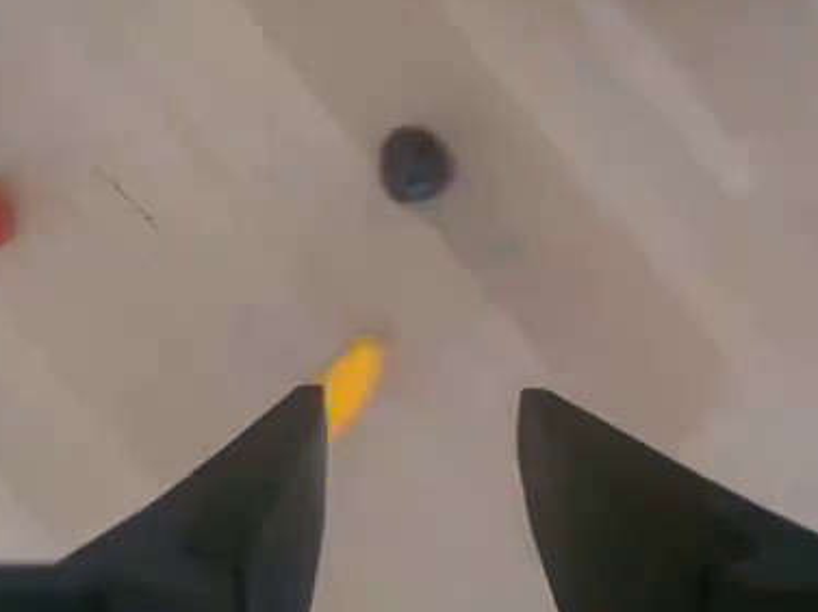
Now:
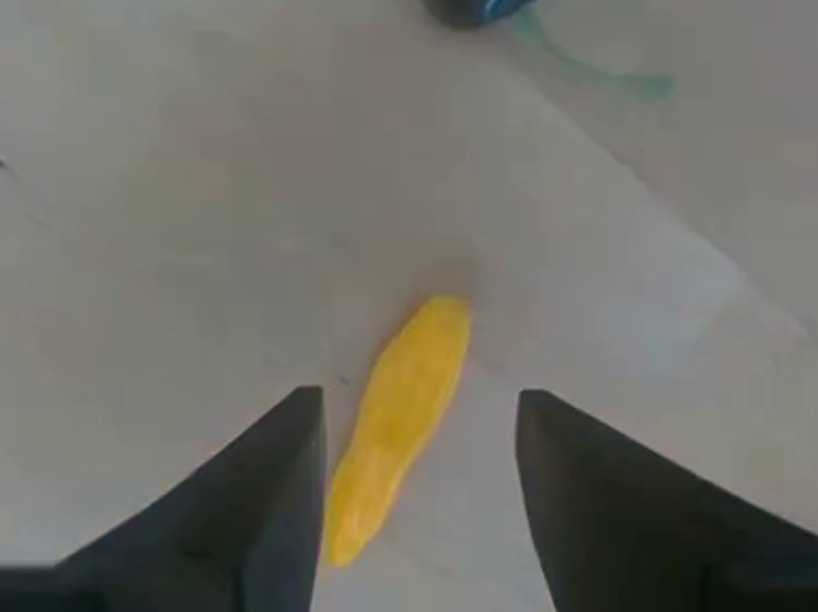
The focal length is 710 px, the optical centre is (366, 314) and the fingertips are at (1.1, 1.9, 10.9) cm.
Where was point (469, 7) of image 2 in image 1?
[403, 191]
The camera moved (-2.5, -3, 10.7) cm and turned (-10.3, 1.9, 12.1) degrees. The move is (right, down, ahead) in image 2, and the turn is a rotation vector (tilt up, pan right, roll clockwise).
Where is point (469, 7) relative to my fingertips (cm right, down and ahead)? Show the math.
In image 1: (403, 191)
Lens distortion: small
Corrected for the turn = (403, 191) rotated by (10.3, -1.9, -12.1) degrees = (339, 52)
Parallax in x = 339 - 469 = -130 px
Pixels from centre = 339 - 366 = -27 px
Depth = (focal length * move right - pixels from centre * move ahead) / parallax = (710 * (-2.5) - (-27) * 10.7) / (-130) = (-1775 - (-288.9)) / (-130) = -1486.1 / (-130) = 11.4 cm
Right of the camera = (x - centre x) * depth / focal length = (469 - 366) * 11.4 / 710 = 1.7 cm
Down from the camera = (y - centre y) * depth / focal length = (7 - 314) * 11.4 / 710 = -4.9 cm
From the fingertips = (right, down, depth) - fingertips = (1.7, -4.9, 11.4) - (1.1, 1.9, 10.9) = (0.6, -6.8, 0.5) cm
Is that point where the fingertips would close? no
